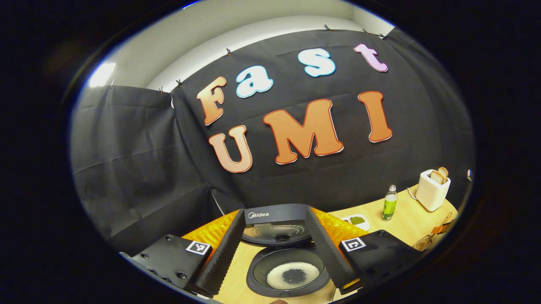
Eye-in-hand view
Question: Depth estimate for the spot at column 294, row 155, please. [inches] Number only.
Answer: 27.1

Question: How much is the distance from the spot at column 304, row 188 to the spot at column 294, row 155? [inches] Number only.
Answer: 8.9

Question: Tell me how far into the scene the spot at column 207, row 221 sits, measured from the camera. [inches] Number only.
Answer: 32.5

Question: Can you tell how far the spot at column 316, row 87 is from the camera? [inches] Number only.
Answer: 23.0

Question: So how far away from us is the spot at column 201, row 222 in this picture? [inches] Number only.
Answer: 30.3

Question: Estimate the distance that separates the spot at column 207, row 221 and the spot at column 316, row 87. [inches] Number only.
Answer: 48.7

Question: Camera distance of the spot at column 329, row 163? [inches] Number only.
Answer: 25.4

